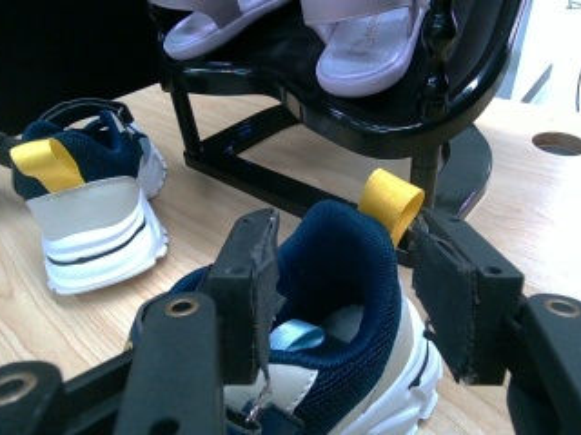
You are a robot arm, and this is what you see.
I want to know how far the navy heel collar near (338, 263) is from the camera. Answer: 162 millimeters
How much larger is the depth of the surface at (187, 138) than that of the surface at (532, 336)? Answer: 332 millimeters
Does the surface at (64, 276) appear closer to the camera than the surface at (187, 144) in this picture? Answer: yep
Am I right that the surface at (84, 20) is closer to the camera than the surface at (578, 156), or not? Answer: nope
What's the camera depth reading for the surface at (284, 102)? Answer: 266 millimeters
